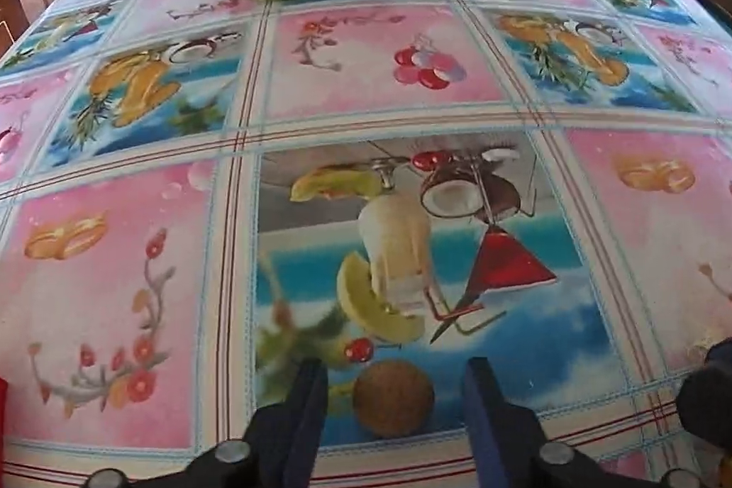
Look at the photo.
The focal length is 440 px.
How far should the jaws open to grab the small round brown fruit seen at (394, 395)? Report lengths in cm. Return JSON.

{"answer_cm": 2.4}

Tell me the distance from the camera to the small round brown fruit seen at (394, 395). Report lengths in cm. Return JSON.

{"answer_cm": 12.2}

